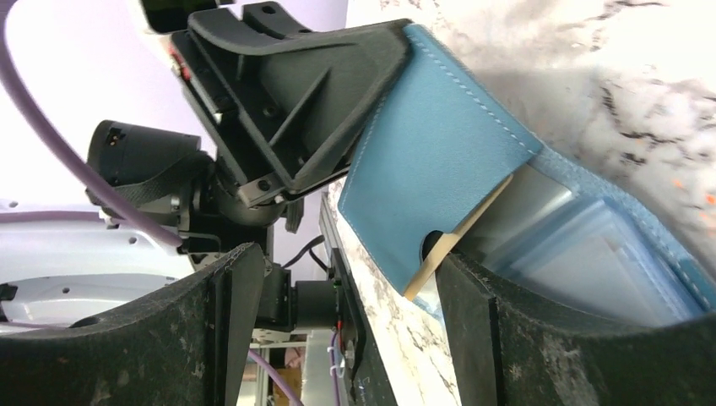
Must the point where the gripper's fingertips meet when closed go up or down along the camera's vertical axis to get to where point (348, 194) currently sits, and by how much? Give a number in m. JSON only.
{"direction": "up", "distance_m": 0.023}

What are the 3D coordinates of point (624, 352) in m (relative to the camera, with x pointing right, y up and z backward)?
(0.032, -0.018, -0.044)

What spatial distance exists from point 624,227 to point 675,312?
0.022 m

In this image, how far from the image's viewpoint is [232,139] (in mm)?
182

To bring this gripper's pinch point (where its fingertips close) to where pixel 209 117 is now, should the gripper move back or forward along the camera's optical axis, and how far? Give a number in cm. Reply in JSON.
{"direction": "forward", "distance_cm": 3.2}

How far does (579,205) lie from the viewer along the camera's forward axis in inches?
3.94

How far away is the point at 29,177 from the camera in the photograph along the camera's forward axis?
611mm

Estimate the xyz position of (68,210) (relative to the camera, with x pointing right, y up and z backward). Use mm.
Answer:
(-228, -4, -283)

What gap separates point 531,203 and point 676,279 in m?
0.039

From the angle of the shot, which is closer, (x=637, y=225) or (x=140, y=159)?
(x=637, y=225)

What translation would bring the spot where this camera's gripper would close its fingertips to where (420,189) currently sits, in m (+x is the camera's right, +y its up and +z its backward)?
(0.027, 0.025, 0.018)

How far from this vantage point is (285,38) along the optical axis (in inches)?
6.72

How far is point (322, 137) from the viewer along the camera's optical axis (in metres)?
0.162

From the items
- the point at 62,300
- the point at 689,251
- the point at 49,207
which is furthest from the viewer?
the point at 62,300

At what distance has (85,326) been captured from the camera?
7.0cm

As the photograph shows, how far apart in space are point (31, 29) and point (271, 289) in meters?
0.543

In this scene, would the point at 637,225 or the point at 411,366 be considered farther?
the point at 411,366

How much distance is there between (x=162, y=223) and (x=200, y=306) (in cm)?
18.7

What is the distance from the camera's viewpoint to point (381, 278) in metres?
0.339

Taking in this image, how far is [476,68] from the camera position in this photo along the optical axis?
0.630 feet

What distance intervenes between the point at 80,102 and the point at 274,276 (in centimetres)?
45.9

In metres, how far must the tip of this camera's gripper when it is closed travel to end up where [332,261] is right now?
0.408

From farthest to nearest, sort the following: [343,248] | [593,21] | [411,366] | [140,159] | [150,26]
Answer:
[343,248]
[411,366]
[140,159]
[150,26]
[593,21]

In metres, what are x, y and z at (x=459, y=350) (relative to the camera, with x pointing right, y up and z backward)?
(0.030, -0.044, -0.111)

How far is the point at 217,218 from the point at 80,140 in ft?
1.668

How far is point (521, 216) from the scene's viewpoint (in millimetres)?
114

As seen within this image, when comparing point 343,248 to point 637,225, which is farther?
point 343,248
